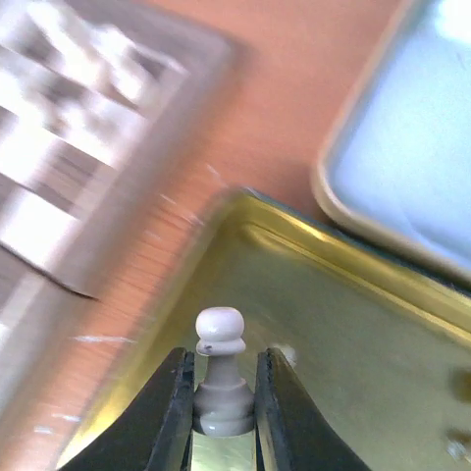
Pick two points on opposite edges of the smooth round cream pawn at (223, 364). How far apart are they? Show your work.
Physical size: about 2.8 cm
Opposite edges: (223, 307), (223, 437)
Apparent size = 437 - 307 = 130 px
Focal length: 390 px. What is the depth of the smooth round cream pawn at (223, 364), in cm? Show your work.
Distance from the camera = focal length * physical size / apparent size = 390 * 2.8 / 130 = 8.4 cm
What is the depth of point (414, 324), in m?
0.168
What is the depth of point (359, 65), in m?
0.207
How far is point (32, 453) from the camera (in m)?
0.178
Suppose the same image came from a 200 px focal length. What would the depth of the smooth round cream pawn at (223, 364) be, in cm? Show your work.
Distance from the camera = focal length * physical size / apparent size = 200 * 2.8 / 130 = 4.3 cm
